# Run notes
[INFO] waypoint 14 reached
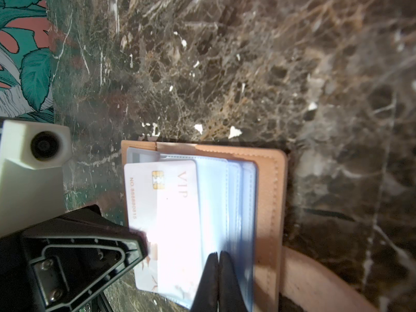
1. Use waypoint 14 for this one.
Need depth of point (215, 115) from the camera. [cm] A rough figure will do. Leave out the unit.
10
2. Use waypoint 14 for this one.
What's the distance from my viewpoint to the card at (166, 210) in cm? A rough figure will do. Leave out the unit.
11
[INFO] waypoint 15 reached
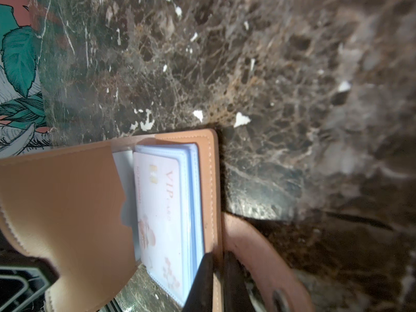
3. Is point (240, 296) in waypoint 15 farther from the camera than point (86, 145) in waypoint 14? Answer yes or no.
No
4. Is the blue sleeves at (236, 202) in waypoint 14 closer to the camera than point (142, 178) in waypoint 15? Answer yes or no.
Yes
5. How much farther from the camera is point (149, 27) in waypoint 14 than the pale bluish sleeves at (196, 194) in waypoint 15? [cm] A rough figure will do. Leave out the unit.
6
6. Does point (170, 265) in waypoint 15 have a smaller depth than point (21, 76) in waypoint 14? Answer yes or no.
Yes
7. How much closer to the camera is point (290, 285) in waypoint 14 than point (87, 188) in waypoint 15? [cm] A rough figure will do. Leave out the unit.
4
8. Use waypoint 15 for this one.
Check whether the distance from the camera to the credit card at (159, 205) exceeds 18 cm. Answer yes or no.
No
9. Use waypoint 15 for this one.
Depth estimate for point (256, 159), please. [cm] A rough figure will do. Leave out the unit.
8
